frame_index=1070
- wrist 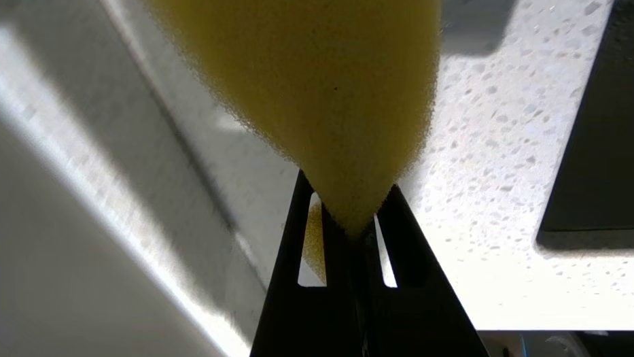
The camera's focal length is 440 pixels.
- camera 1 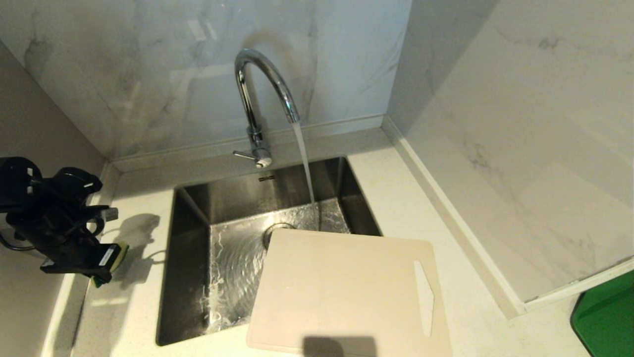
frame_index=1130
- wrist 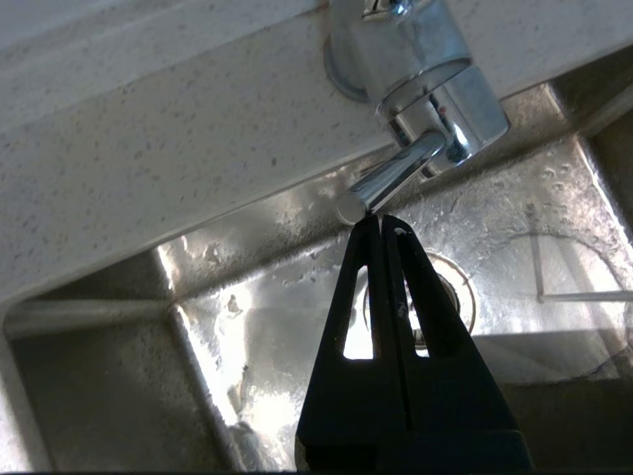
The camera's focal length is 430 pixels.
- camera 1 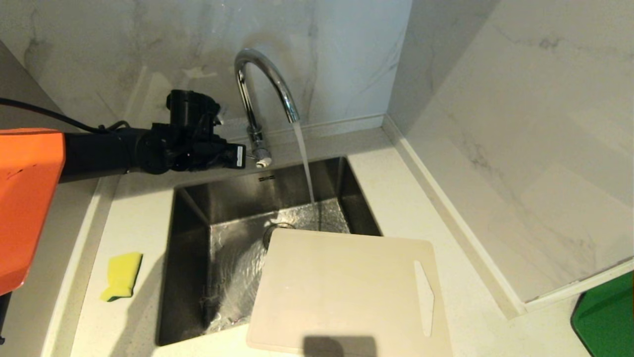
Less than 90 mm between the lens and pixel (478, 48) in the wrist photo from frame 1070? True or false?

false

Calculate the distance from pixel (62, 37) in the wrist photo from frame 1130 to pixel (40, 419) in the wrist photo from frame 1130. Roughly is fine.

~209 mm

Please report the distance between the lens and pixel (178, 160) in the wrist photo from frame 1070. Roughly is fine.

~180 mm

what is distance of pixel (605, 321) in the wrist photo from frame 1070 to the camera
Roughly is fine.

~287 mm

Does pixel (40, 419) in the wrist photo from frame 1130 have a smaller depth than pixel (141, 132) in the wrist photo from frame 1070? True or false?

false

